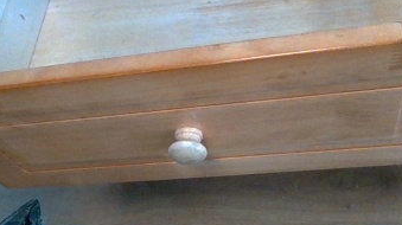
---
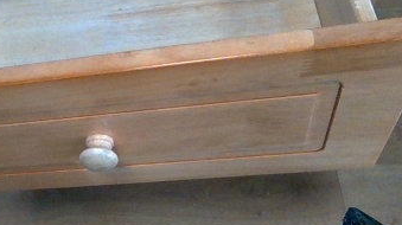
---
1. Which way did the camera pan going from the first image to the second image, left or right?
Right
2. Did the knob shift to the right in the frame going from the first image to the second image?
No
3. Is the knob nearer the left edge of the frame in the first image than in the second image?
No
